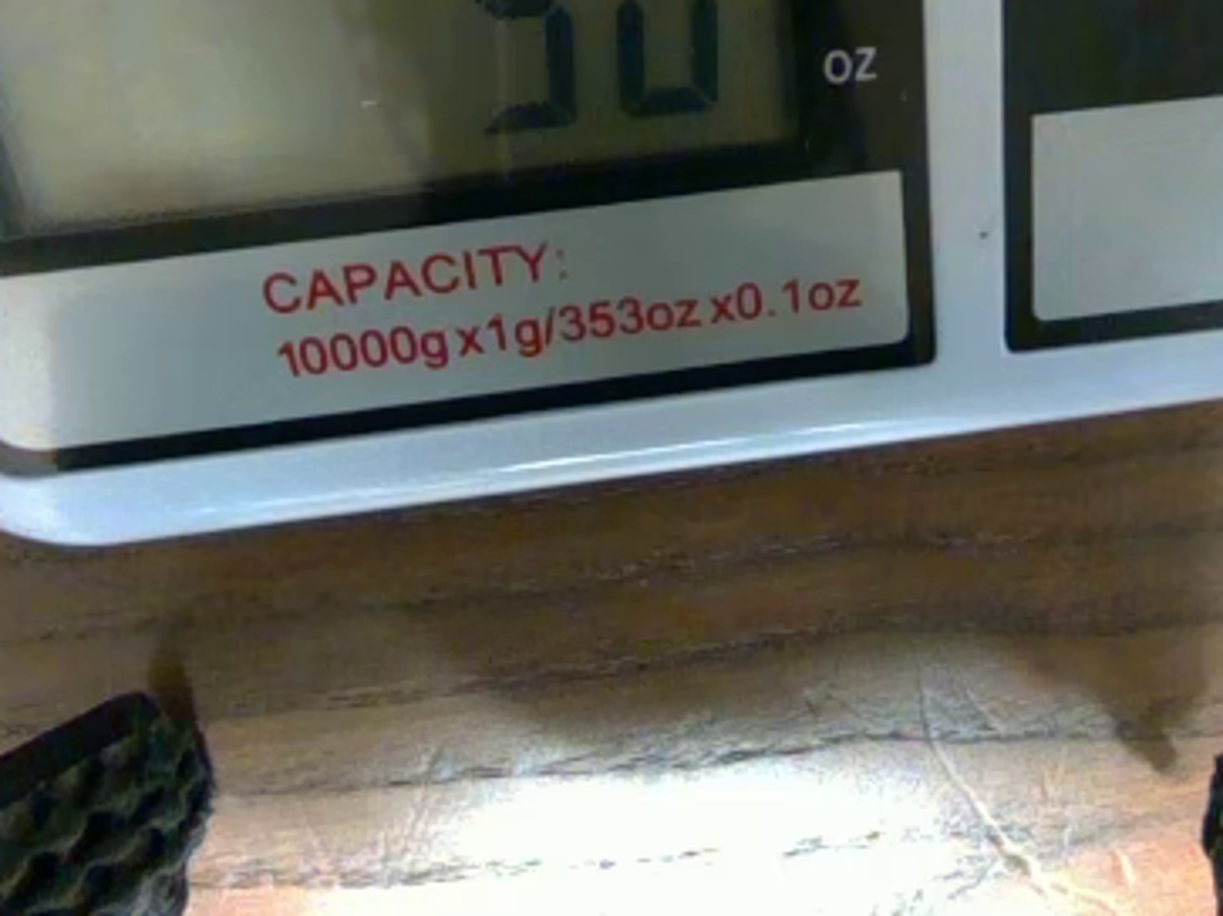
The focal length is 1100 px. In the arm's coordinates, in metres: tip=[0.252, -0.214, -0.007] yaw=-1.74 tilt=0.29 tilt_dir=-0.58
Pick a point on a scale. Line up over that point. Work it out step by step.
Scale: at (416, 143)
Spot straight below the gripper: (692, 730)
Error right in the picture: about -0.020 m
Error up in the picture: about 0.053 m
Picture right, in the arm's axes = (cos(yaw), sin(yaw)) = (cos(-1.74), sin(-1.74)) = (-0.168, -0.986)
Picture up, in the arm's axes = (-sin(yaw), cos(yaw)) = (0.986, -0.168)
Move = error right * picture right + error up * picture up = -0.020 * (-0.168, -0.986) + 0.053 * (0.986, -0.168) = (0.056, 0.011) m
New position = tip + move = (0.252, -0.214) + (0.056, 0.011) = (0.308, -0.203) m
Length of the move = sqrt(0.056^2 + 0.011^2) = 0.057 m
Lined up to begin with (within 0.02 m)? 0.057 >= 0.02, so no
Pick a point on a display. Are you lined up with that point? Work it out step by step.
Display: at (257, 35)
Spot straight below the gripper: (692, 730)
Error right in the picture: about -0.030 m
Error up in the picture: about 0.060 m
Picture right, in the arm's axes = (cos(yaw), sin(yaw)) = (cos(-1.74), sin(-1.74)) = (-0.168, -0.986)
Picture up, in the arm's axes = (-sin(yaw), cos(yaw)) = (0.986, -0.168)
Move = error right * picture right + error up * picture up = -0.030 * (-0.168, -0.986) + 0.060 * (0.986, -0.168) = (0.064, 0.019) m
New position = tip + move = (0.252, -0.214) + (0.064, 0.019) = (0.316, -0.195) m
Length of the move = sqrt(0.064^2 + 0.019^2) = 0.067 m
Lined up (within 0.02 m)? 0.067 >= 0.02, so no
